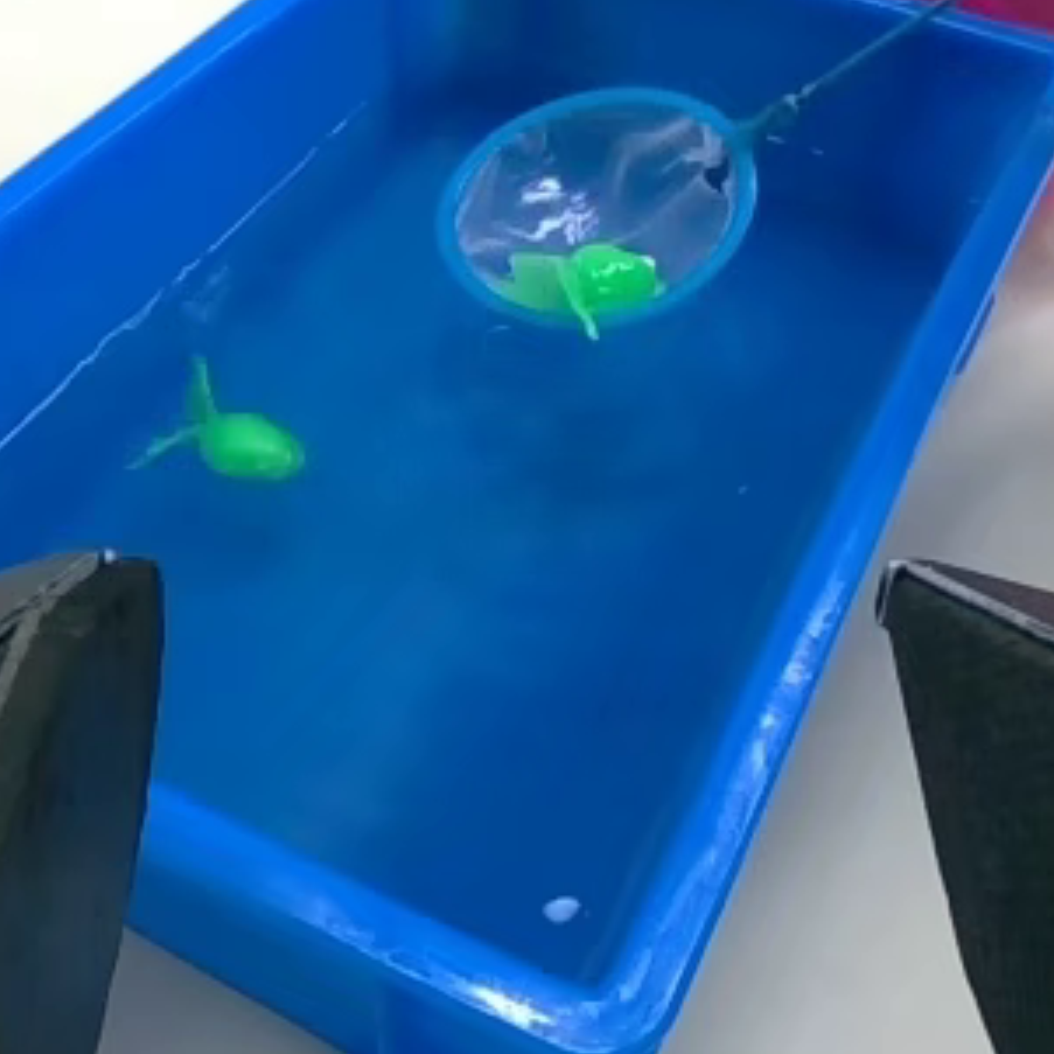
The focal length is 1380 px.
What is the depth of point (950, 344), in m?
0.261
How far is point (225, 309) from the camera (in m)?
0.343
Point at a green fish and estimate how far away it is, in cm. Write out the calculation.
Pixel: (607, 278)
Edges: (526, 253), (637, 305)
Size in the image = √((637 - 526)² + (305 - 253)²) = 123 px
Physical size ≈ 2.8 cm
Distance from the camera = focal length · physical size / size in the image = 1380 · 2.8 / 123 = 31.4 cm
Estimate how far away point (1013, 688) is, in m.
0.080
